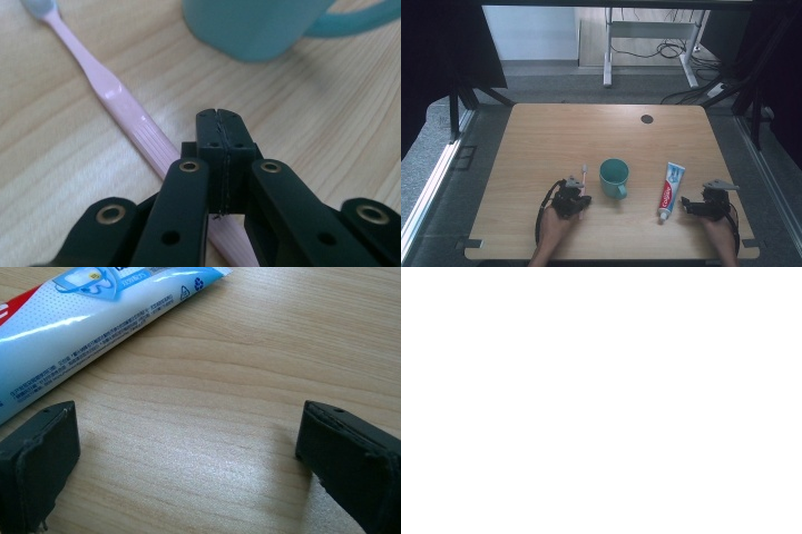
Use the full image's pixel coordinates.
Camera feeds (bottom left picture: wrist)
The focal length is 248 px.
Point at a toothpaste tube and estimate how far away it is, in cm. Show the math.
Location: (38, 324)
Edges: (25, 292), (77, 370)
Apparent size = √((77 − 25)² + (370 − 292)²) = 94 px
Physical size ≈ 3.8 cm
Distance = focal length × physical size ÷ apparent size = 248 × 3.8 ÷ 94 = 10.0 cm
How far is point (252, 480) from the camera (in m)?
0.097
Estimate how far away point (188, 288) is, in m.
0.129
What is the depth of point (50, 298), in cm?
10.2
